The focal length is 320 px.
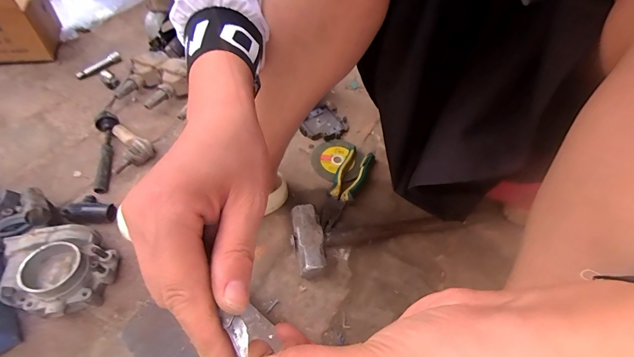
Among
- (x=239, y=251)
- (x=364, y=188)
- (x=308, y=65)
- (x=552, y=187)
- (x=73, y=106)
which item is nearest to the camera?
(x=239, y=251)

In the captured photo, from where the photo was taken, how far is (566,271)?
0.20 metres

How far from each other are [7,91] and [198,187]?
2.722 ft

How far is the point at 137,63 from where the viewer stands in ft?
2.30

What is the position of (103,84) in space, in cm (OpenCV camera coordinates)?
(-48.4, -21.2, 72.9)

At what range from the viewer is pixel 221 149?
17.2cm

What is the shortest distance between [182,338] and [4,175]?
18.09 inches

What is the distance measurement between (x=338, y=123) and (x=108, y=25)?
0.75 m

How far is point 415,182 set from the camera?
32.4cm

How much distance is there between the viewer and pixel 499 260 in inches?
19.60

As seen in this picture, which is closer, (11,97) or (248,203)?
(248,203)

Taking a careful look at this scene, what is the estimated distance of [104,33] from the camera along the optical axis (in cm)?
89.2

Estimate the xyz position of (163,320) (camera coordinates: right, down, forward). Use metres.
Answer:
(-0.178, 0.164, 0.370)

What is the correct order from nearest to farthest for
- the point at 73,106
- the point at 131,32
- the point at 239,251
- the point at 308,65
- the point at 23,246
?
the point at 239,251, the point at 308,65, the point at 23,246, the point at 73,106, the point at 131,32

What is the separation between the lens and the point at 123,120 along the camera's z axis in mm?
648

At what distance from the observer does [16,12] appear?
674 millimetres

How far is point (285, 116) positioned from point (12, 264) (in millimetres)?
401

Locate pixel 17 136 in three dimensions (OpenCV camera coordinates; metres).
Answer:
(-0.563, -0.079, 0.606)

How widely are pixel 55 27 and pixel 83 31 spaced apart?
0.284 ft

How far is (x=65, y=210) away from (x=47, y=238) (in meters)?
0.07

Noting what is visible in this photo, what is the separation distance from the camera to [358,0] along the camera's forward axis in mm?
262

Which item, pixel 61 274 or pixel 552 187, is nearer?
pixel 552 187

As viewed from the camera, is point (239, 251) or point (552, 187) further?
point (552, 187)
